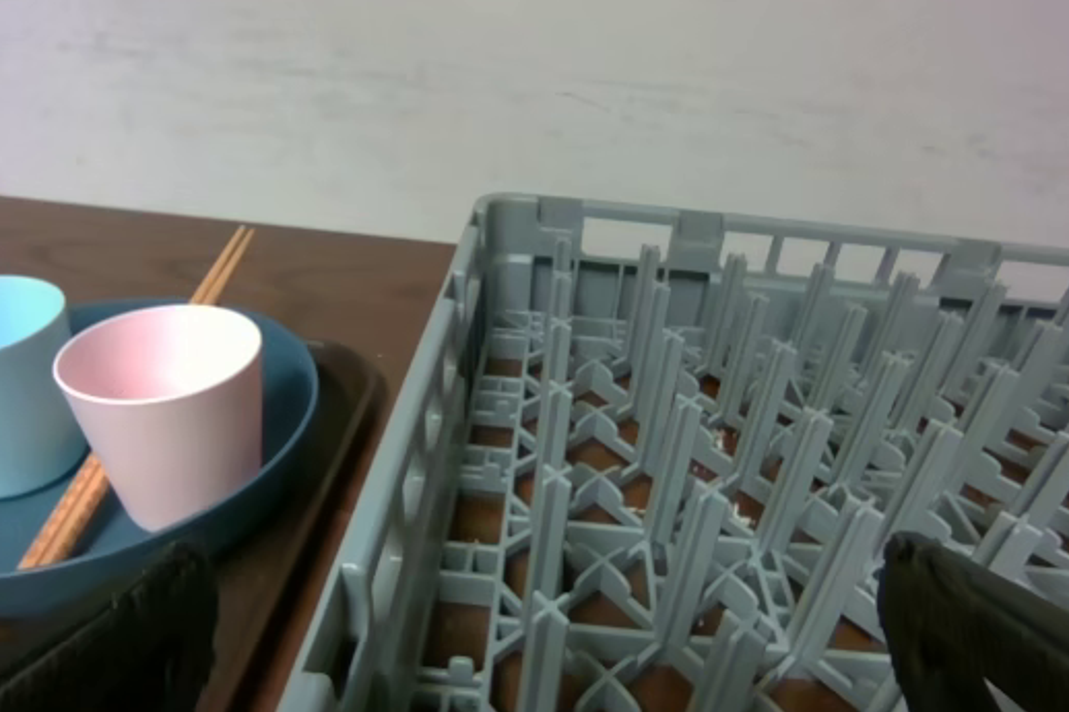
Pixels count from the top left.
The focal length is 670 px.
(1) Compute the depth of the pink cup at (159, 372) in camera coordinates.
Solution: The pink cup at (159, 372) sits about 304mm away.
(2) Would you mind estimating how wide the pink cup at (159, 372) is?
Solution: Looks like 72mm.
